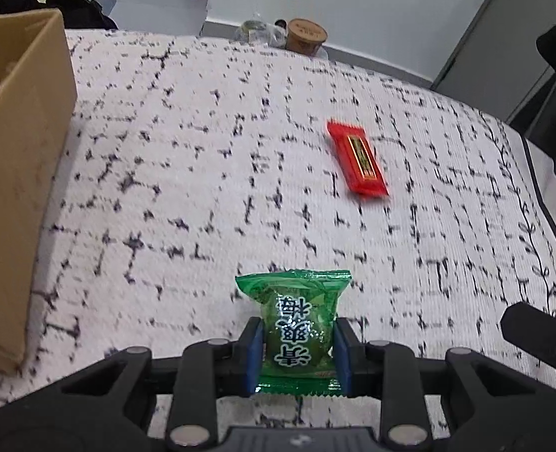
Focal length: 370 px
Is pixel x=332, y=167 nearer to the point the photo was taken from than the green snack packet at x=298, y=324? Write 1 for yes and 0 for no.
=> 0
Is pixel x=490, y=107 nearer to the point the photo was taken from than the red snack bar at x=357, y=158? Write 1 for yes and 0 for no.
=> 0
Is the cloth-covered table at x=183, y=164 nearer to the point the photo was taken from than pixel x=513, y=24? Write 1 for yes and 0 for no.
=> 1
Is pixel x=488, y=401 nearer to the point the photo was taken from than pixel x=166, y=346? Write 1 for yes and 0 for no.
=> 1
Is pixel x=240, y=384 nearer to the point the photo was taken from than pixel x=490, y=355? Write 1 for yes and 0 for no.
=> 1
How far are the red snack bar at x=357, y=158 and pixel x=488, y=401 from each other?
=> 8.8 inches
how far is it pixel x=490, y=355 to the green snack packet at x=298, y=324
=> 6.0 inches
